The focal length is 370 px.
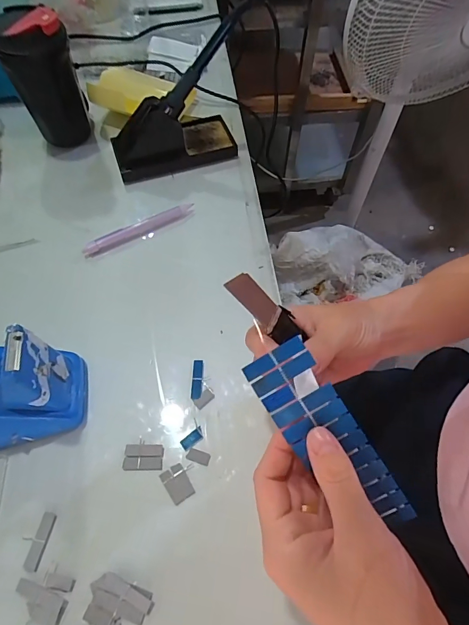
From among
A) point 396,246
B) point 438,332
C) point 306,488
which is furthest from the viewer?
point 396,246

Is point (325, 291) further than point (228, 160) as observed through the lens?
Yes

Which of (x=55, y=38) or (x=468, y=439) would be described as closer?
(x=468, y=439)

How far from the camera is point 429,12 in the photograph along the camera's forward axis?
551 mm

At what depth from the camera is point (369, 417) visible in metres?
0.421

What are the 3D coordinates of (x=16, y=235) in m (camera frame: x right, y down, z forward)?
(-0.261, -0.093, 0.448)

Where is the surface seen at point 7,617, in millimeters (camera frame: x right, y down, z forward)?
(-164, 220, 270)

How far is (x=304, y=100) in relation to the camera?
1.189m

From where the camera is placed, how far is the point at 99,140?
537 millimetres

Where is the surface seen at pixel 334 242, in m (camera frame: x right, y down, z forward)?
(0.260, -0.181, 0.971)

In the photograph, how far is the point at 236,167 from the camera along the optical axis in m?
0.514

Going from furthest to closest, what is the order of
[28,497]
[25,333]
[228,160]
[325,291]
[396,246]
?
[396,246], [325,291], [228,160], [28,497], [25,333]

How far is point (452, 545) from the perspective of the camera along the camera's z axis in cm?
34.6

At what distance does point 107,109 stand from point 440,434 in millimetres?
599

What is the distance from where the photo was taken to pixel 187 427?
339 millimetres

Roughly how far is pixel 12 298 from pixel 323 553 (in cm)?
39.0

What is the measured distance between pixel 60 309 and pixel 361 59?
627 mm

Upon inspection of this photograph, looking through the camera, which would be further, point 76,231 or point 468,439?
point 76,231

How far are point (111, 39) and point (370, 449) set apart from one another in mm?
750

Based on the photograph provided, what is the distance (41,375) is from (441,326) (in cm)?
35.6

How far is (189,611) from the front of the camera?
0.907 ft

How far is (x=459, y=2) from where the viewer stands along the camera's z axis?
0.557 metres

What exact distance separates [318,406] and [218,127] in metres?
0.451
